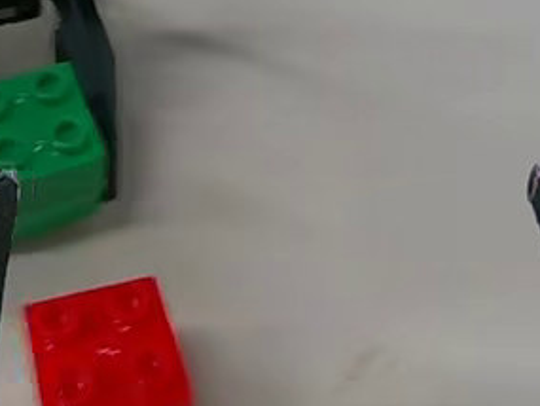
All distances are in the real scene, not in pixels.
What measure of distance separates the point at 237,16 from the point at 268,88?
41 mm

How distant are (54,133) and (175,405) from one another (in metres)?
0.08

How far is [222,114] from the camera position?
0.24 m

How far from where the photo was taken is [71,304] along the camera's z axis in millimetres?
152

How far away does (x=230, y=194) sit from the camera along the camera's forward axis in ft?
0.73

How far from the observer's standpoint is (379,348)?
7.77 inches

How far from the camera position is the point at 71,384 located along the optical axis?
0.14 m

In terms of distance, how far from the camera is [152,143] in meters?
0.23

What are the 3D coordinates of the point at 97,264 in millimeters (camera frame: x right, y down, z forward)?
(-46, 16, 201)

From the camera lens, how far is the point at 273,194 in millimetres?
225

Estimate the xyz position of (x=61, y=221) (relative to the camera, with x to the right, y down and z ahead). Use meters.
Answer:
(-0.057, 0.005, 0.204)

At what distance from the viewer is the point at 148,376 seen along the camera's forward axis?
14.6 cm

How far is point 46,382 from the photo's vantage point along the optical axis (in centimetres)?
14.3

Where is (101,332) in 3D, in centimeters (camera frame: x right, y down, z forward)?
(-3.3, 2.6, 15.0)
